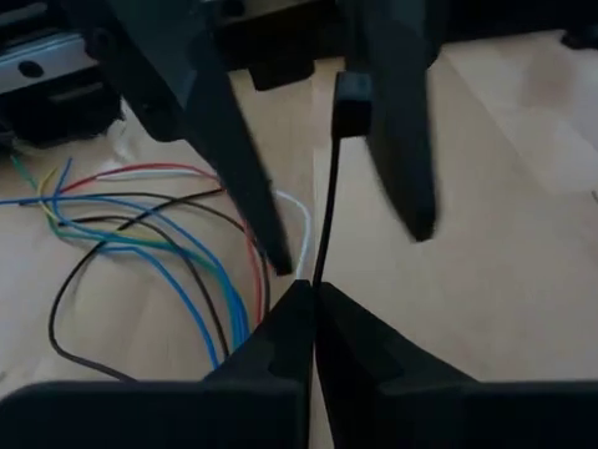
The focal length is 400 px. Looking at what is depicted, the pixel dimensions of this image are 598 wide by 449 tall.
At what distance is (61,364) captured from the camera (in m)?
0.178

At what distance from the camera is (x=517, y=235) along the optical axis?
209 mm

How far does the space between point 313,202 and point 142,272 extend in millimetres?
107

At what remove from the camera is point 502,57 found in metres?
0.374

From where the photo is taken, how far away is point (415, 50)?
84 millimetres

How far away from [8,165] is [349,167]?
0.962ft

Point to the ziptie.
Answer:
(328,206)

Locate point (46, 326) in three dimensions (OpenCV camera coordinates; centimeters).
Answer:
(-12.8, 5.1, 19.6)

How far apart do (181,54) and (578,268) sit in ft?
0.628

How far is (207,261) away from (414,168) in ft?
0.542

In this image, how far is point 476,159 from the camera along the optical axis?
26.1 cm

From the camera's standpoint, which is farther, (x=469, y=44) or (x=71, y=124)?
(x=469, y=44)

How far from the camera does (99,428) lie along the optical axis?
0.034 metres

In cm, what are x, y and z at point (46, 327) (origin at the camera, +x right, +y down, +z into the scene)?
(-12.7, 5.2, 19.6)

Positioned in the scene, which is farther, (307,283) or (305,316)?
(307,283)

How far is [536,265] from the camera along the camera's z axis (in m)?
0.193

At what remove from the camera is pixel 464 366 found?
0.522 ft
